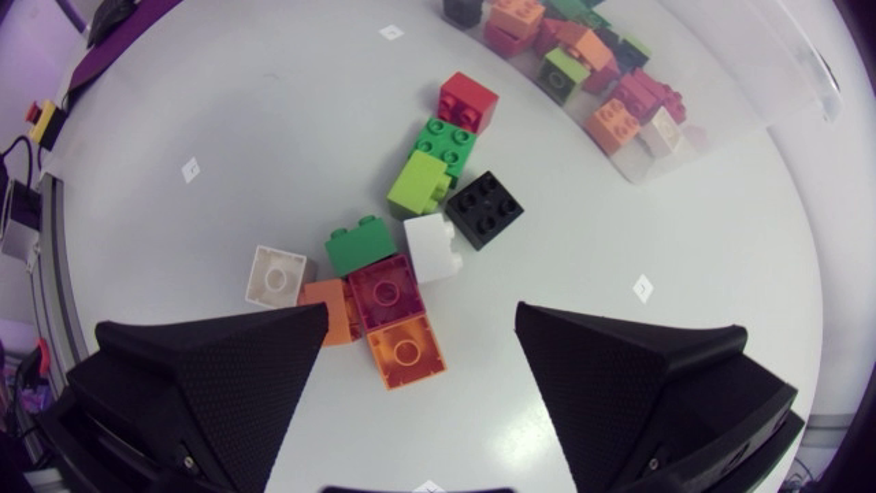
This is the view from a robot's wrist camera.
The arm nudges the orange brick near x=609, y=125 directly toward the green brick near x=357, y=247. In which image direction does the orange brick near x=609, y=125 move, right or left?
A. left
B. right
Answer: A.
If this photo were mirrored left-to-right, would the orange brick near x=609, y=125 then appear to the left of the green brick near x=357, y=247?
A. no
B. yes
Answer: B.
